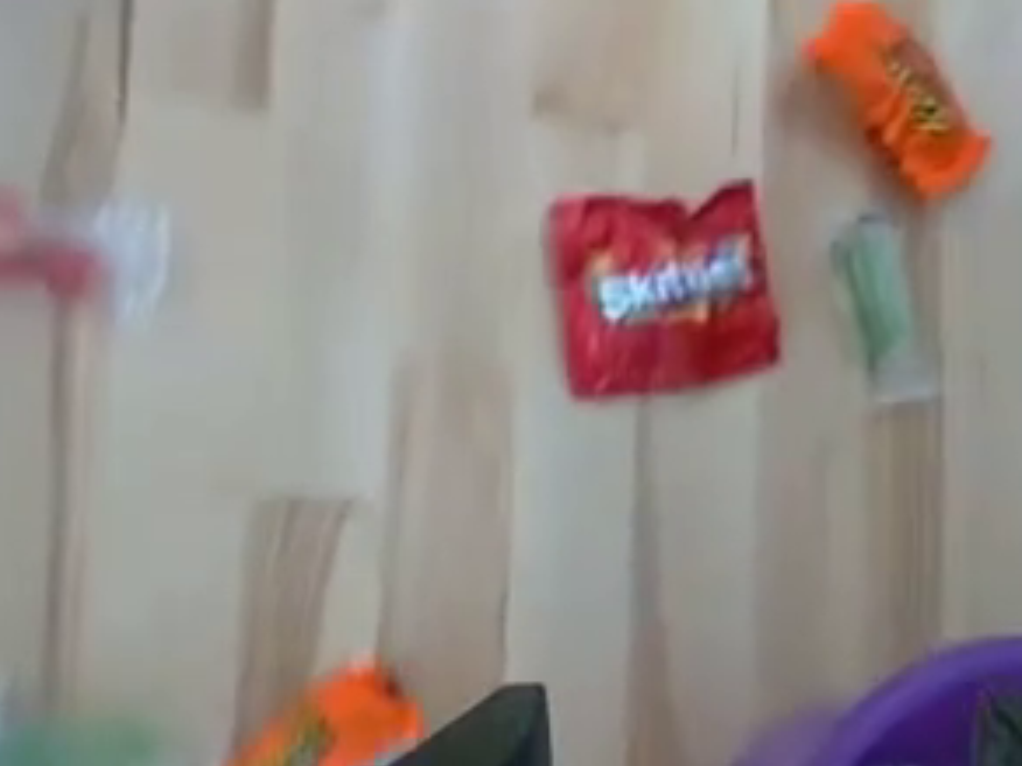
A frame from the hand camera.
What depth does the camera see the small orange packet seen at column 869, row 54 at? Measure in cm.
42.1 centimeters
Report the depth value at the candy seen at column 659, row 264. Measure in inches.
15.6 inches
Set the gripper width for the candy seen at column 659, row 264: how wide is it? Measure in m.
0.075 meters
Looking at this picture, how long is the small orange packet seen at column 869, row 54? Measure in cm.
8.2 centimeters
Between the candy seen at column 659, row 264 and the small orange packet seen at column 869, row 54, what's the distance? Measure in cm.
11.8 centimeters
